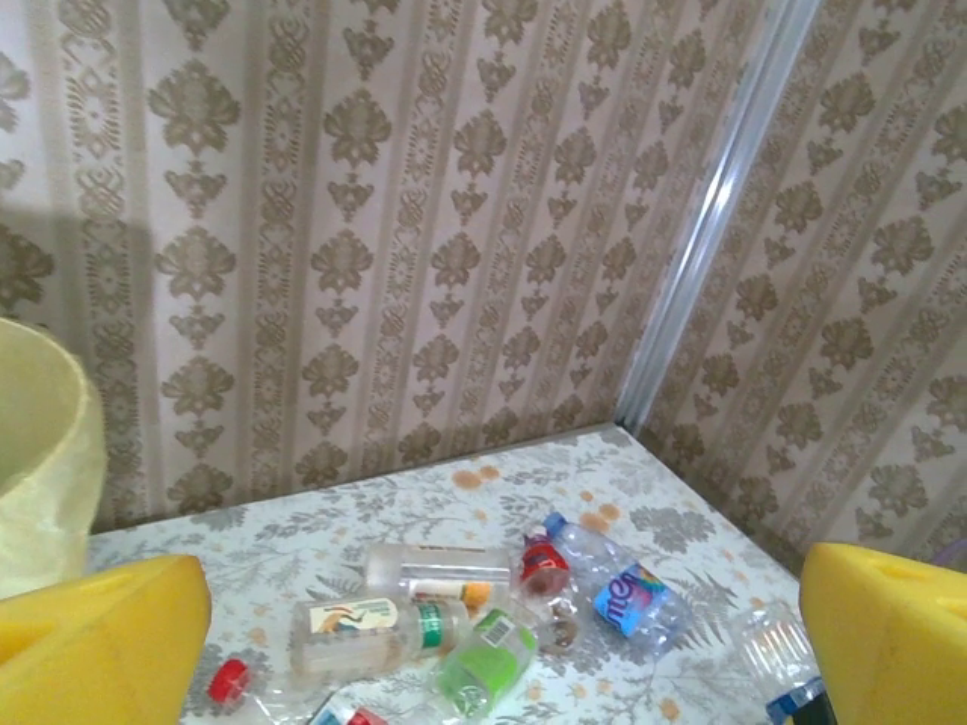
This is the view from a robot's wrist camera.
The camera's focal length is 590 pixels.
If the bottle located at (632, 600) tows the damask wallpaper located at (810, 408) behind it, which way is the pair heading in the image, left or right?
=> left
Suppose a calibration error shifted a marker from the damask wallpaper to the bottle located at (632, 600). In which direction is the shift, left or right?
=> left
